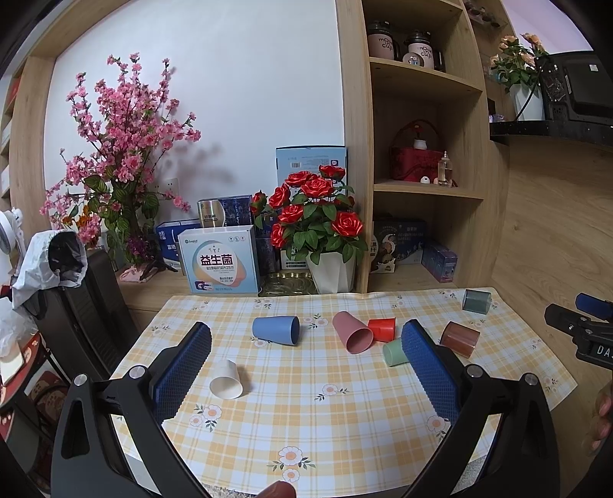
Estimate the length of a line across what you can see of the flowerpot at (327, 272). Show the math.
True span ≈ 13.7 cm
Edges: (311, 273), (354, 272)
Apparent span = √((354 - 311)² + (273 - 272)²) = 43 px
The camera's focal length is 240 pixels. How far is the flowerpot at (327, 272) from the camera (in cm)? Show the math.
Depth = focal length × true span / apparent span = 240 × 13.7 / 43 = 76.5 cm
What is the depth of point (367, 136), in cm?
56.6
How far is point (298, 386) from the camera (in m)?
0.437
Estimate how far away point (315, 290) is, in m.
0.856
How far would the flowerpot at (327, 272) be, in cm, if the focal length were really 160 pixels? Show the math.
Depth = focal length × true span / apparent span = 160 × 13.7 / 43 = 51.0 cm
